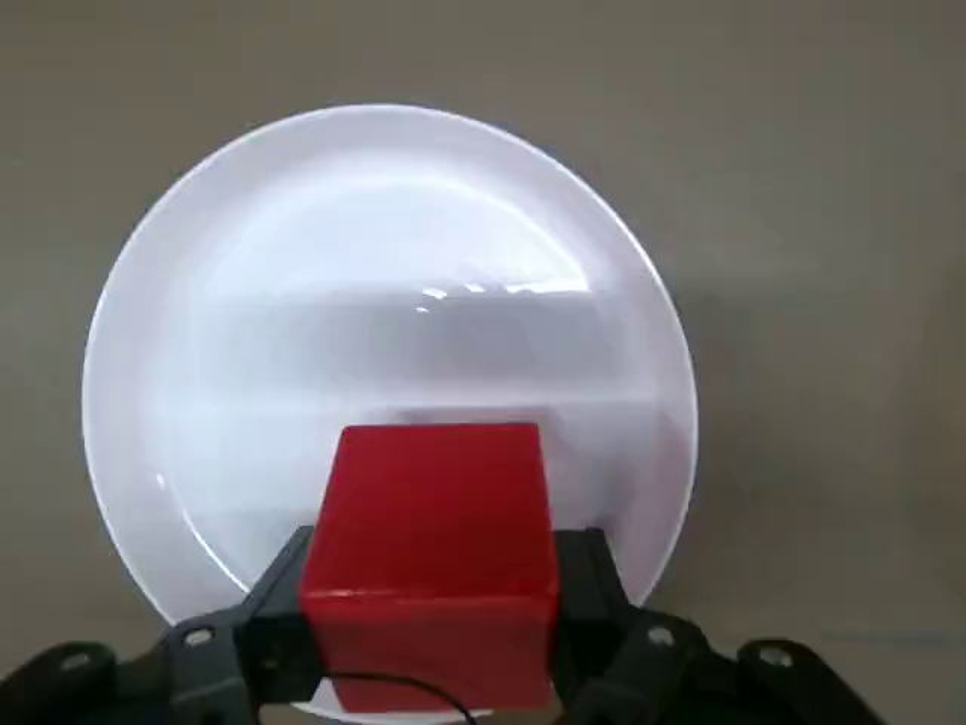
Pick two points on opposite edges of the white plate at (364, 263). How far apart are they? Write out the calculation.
True span: about 18.2 cm
Edge pixels: (85, 370), (685, 345)
Span in pixels = sqrt((685 - 85)^2 + (370 - 345)^2) = 601 px
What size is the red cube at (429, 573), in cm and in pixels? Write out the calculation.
True span: about 5.6 cm
Edge pixels: (429, 426), (429, 681)
Span in pixels = 681 - 426 = 255 px
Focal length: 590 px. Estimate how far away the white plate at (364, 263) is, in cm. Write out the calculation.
Distance = focal length * true span / span in pixels = 590 * 18.2 / 601 = 17.9 cm
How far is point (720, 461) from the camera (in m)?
0.180
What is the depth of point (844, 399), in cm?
17.5
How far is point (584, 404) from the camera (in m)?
0.175
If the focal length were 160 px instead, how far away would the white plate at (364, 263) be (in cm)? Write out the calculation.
Distance = focal length * true span / span in pixels = 160 * 18.2 / 601 = 4.8 cm
